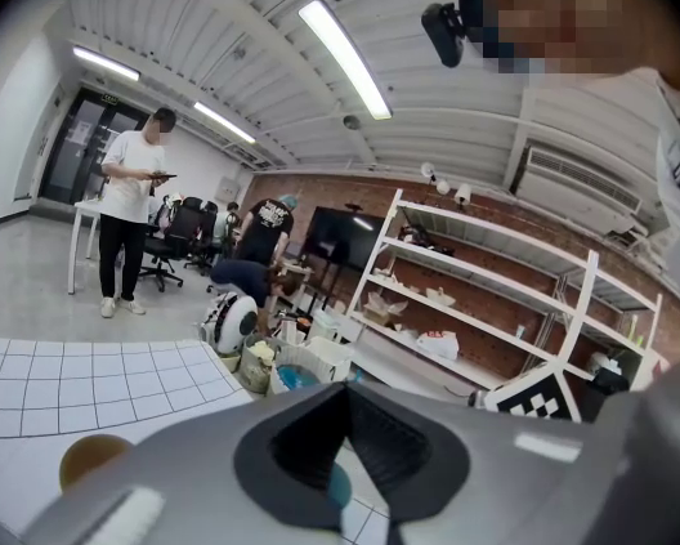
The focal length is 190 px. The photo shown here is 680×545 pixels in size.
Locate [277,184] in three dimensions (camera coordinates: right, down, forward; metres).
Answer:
(-1.424, -2.037, 4.219)

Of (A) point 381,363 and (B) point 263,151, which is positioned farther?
(B) point 263,151

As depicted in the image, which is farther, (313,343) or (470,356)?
(470,356)

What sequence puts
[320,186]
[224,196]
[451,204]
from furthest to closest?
1. [224,196]
2. [320,186]
3. [451,204]

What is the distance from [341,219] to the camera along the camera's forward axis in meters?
2.54

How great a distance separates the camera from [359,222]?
240.2 centimetres

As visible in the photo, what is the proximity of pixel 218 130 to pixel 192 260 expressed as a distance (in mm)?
2670

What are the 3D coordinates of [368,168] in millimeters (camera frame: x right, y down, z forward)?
(469, -1718, 3007)

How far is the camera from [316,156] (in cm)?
366.5

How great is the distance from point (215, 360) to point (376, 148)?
3257 millimetres

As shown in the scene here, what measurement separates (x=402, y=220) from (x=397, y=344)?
1569 mm

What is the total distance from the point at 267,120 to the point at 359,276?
10.159 ft

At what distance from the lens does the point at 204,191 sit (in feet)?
13.27

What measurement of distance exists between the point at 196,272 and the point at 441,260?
138.22 inches

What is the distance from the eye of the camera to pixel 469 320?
56.69 inches

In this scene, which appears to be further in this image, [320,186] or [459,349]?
[320,186]

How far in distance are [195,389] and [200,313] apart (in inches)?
72.61

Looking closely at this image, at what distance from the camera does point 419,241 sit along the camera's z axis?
186.9 centimetres

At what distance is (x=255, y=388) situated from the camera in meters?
1.07

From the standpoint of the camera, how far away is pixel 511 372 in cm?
156.0

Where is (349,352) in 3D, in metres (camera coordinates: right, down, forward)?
(0.070, 0.571, 1.313)

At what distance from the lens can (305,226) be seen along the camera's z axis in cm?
346.0

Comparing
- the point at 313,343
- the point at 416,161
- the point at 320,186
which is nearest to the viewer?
the point at 313,343
